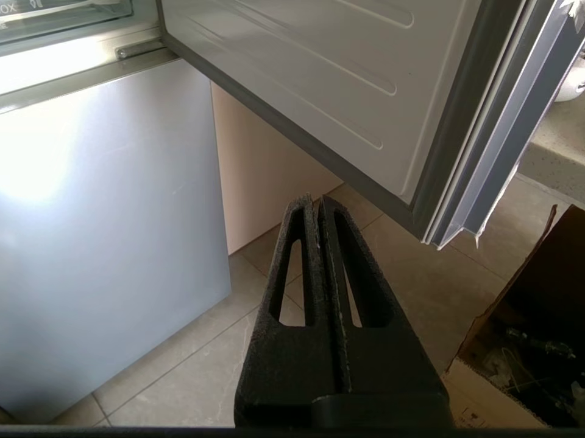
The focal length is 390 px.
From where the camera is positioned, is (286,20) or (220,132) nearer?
(286,20)

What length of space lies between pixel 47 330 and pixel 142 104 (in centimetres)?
50.8

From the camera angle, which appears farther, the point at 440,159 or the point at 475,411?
the point at 475,411

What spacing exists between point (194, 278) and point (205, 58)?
0.619m

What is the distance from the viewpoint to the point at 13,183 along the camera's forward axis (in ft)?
1.929

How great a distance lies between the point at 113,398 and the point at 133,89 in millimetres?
815

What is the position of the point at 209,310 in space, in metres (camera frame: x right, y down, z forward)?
(-0.262, 0.283, 1.207)

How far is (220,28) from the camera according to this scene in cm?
52.2

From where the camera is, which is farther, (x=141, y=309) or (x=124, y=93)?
(x=141, y=309)

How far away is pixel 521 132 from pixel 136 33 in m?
0.625

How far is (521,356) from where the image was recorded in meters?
1.115

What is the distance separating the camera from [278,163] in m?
1.157

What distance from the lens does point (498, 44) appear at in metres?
0.253

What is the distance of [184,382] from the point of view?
1.053 meters

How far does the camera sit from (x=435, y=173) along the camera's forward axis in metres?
0.331

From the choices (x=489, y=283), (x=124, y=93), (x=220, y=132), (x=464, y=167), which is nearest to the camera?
(x=464, y=167)

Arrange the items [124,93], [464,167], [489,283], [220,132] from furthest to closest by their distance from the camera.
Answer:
[489,283] → [220,132] → [124,93] → [464,167]

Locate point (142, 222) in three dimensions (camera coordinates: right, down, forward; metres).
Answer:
(-0.316, 0.006, 0.808)

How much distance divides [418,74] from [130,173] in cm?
58.3

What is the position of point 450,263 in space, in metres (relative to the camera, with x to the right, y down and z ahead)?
(0.547, 0.153, 1.382)

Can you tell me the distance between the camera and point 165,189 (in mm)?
807

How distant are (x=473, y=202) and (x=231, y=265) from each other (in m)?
1.029

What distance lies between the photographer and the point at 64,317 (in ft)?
2.625
